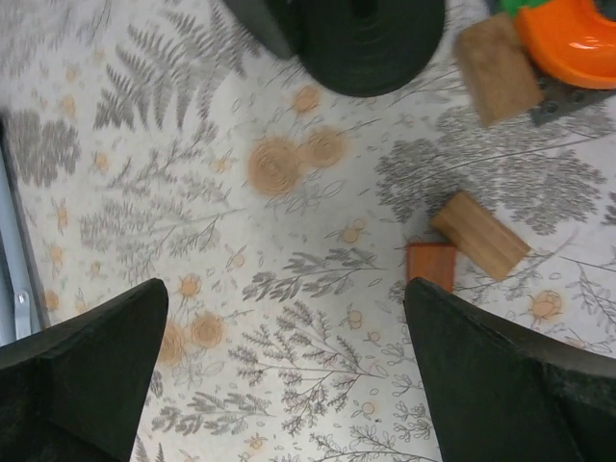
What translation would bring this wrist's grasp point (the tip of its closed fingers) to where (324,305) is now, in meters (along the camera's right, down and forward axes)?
(0.020, 0.036, 0.165)

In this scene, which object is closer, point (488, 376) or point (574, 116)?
point (488, 376)

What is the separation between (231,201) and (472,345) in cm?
25.3

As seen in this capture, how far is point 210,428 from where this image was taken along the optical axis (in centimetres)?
33.4

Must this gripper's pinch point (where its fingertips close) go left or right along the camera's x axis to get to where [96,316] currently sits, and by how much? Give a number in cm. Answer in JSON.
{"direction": "left", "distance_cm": 4.5}

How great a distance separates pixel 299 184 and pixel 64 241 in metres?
0.216

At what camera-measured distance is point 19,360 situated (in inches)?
2.88

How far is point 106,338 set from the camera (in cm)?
9.8

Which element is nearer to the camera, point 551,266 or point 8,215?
point 551,266

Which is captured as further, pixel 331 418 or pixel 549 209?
pixel 331 418

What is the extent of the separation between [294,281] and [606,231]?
0.212 metres

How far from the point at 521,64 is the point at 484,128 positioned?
0.149 feet

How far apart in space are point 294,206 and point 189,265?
9.9 cm

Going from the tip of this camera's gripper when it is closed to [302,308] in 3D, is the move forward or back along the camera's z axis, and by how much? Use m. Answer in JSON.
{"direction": "forward", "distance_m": 0.168}

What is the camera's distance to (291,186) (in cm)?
31.6

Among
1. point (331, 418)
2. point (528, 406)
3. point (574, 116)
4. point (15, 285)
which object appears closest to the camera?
point (528, 406)

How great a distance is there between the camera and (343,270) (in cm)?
31.1

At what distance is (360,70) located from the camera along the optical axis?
0.288 meters

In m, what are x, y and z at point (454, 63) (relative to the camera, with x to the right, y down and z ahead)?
(0.101, -0.116, 0.292)

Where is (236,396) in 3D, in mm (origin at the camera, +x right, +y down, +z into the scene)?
(-58, 132, 329)

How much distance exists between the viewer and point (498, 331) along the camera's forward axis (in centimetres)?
9.4

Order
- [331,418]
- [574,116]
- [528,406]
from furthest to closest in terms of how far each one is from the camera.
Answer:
[331,418], [574,116], [528,406]

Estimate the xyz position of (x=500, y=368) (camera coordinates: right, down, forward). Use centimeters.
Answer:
(3.8, 2.8, 8.5)

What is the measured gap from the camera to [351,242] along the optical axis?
12.17 inches

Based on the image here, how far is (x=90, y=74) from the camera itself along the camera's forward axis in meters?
0.346

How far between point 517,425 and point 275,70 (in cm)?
29.2

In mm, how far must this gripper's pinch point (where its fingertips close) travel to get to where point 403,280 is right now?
173
